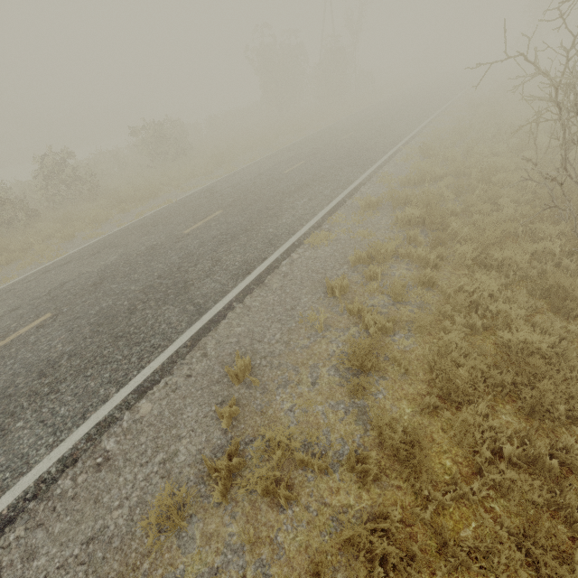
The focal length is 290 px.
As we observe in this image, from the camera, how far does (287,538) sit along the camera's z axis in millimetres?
2986

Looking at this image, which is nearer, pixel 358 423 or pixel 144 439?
pixel 358 423

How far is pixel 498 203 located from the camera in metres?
7.64

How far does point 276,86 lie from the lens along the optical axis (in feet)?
95.8

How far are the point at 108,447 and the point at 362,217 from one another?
792 centimetres

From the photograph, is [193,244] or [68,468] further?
[193,244]

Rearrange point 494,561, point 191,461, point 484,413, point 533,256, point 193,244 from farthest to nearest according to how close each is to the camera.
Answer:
point 193,244
point 533,256
point 191,461
point 484,413
point 494,561

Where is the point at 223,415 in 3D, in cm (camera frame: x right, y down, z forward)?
(-93, 179, 409)

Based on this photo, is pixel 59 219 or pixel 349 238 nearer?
pixel 349 238

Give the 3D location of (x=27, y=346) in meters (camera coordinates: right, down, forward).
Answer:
(-5.28, 1.16, 5.84)

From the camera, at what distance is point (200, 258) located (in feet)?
25.2

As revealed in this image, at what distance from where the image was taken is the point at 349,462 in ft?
11.0

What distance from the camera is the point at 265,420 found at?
4.04m

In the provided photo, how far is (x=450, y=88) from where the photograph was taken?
2631 cm

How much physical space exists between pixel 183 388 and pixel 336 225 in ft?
19.8

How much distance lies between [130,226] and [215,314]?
288 inches

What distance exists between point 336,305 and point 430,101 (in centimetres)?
2413

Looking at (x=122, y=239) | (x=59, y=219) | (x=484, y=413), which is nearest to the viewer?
(x=484, y=413)

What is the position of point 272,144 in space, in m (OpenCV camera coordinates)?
(-1.12, -9.63, 19.33)

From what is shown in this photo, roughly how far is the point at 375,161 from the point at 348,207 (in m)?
4.50

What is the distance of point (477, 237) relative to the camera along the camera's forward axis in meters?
6.15

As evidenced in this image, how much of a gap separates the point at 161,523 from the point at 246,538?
89 cm
